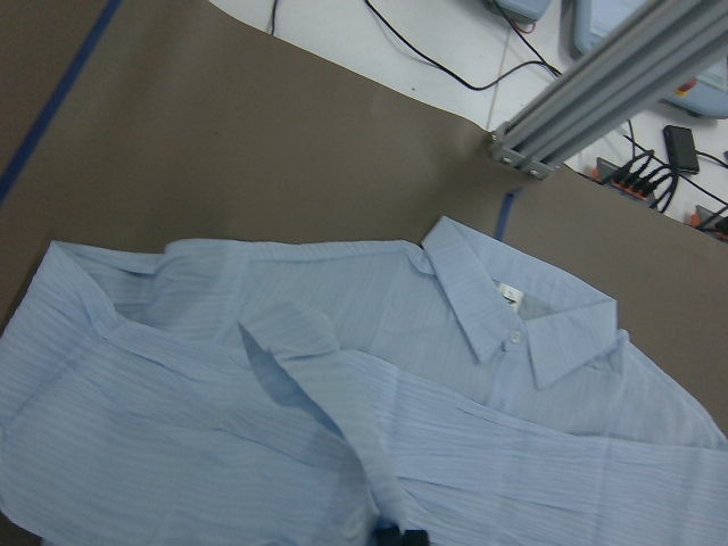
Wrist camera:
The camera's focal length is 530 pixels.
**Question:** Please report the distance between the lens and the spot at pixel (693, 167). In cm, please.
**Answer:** 76.1 centimetres.

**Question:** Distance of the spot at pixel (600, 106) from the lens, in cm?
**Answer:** 42.5 centimetres.

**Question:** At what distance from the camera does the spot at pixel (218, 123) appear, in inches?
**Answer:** 17.6 inches.

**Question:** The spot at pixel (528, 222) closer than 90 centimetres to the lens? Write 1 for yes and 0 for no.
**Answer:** 1

